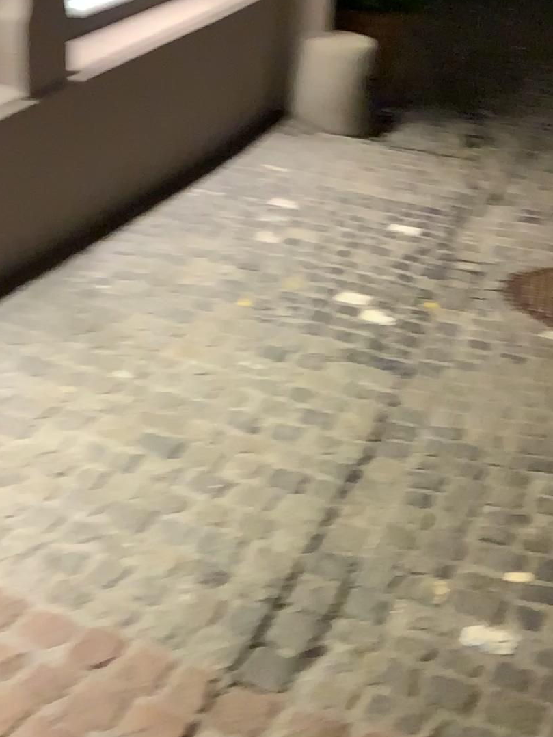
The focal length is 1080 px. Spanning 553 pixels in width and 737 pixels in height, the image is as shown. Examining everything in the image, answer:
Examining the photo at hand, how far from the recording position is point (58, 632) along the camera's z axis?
6.03ft

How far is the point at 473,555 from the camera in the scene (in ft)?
7.16

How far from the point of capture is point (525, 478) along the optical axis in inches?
97.8

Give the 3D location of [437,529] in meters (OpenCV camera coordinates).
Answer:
(0.34, 0.34, 2.26)

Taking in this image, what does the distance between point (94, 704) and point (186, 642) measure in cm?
22

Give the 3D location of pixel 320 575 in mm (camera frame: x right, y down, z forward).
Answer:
(85, 405, 2087)

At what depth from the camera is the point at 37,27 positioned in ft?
10.3

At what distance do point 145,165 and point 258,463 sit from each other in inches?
74.0

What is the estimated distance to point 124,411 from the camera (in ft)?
8.46

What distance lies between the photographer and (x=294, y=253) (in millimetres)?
3743

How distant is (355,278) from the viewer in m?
3.60

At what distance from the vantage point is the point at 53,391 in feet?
8.60

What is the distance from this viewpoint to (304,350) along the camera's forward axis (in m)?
3.05

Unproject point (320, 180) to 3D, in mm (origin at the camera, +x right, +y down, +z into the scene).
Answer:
(182, -772, 4561)
